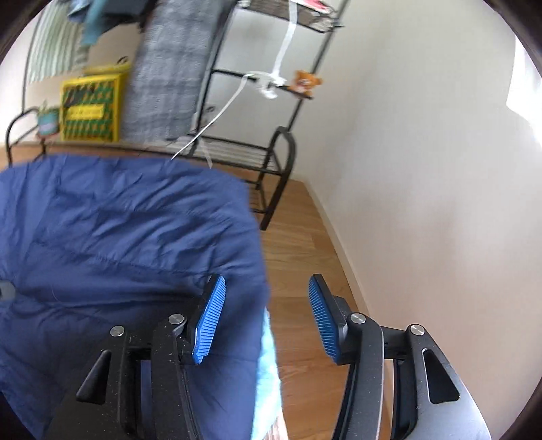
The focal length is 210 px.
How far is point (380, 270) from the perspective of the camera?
0.691 meters

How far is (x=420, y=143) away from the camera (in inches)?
22.04

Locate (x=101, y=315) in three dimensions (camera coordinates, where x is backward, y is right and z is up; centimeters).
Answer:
(-9.7, -11.2, -6.1)

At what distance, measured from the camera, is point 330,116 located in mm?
1065

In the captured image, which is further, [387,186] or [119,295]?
[387,186]

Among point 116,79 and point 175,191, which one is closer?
point 175,191

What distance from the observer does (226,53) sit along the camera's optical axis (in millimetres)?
737

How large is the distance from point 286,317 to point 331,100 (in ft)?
3.635

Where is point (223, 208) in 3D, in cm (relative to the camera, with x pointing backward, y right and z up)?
(-20.1, -4.3, 1.6)

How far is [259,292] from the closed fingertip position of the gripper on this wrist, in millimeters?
30

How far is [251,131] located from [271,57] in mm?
430

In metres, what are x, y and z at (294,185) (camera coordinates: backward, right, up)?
(-1.282, 0.169, 0.250)

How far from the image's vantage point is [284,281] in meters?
0.739

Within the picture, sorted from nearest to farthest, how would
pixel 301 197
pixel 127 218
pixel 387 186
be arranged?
pixel 127 218 < pixel 387 186 < pixel 301 197

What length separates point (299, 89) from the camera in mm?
559

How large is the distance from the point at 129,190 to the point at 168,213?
5.5 cm

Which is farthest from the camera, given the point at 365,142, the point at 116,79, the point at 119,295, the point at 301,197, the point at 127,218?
the point at 301,197

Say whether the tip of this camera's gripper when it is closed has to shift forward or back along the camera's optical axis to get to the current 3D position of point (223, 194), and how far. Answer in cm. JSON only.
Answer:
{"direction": "forward", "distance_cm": 8.6}

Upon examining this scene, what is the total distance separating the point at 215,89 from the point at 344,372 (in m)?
1.314

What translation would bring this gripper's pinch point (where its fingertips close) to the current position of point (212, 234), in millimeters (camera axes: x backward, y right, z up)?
(-45, -48, 28)

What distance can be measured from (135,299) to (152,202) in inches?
3.71

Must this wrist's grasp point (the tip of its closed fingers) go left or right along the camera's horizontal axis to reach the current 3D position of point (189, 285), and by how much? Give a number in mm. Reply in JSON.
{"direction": "left", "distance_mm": 56}

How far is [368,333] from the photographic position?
0.197 feet

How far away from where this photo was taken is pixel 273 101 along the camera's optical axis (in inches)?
37.03

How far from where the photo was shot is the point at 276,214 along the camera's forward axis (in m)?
1.006

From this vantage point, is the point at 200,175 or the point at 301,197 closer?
the point at 200,175

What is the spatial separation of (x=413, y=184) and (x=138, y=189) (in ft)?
2.539
